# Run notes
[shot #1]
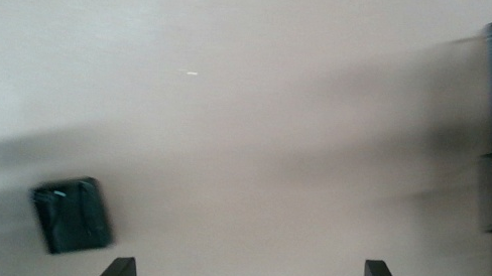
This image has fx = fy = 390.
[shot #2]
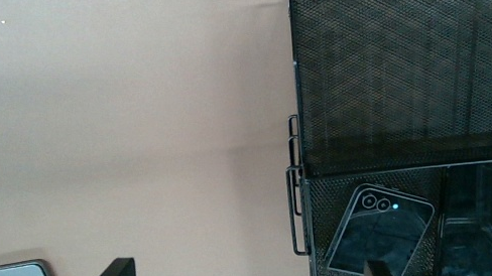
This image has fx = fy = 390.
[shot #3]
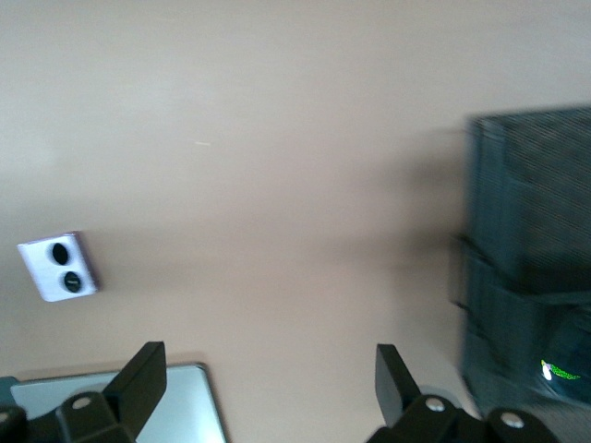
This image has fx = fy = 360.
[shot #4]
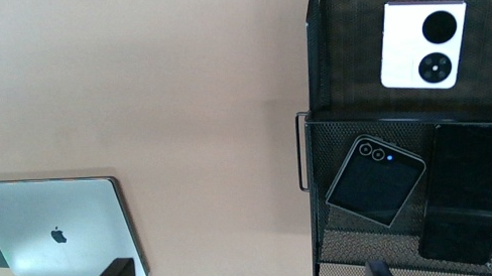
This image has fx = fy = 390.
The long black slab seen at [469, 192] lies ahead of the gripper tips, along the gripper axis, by 21 cm.
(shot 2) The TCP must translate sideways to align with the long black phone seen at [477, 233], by 19 cm right.
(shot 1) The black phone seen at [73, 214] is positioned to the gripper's left.
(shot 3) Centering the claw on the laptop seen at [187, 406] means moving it 15 cm left and 25 cm down.
